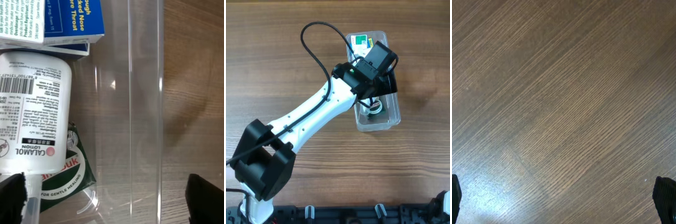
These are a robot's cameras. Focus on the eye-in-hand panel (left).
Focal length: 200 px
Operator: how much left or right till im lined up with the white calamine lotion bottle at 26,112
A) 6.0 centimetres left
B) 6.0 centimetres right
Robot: A) 6.0 centimetres left
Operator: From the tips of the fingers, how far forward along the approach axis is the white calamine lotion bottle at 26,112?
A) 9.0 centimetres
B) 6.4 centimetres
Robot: B) 6.4 centimetres
